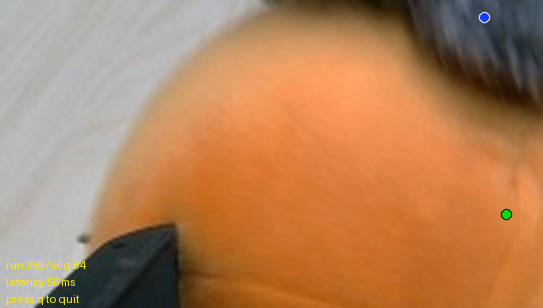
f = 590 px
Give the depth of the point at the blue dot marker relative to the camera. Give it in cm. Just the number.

8.8

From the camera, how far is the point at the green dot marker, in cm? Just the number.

8.0

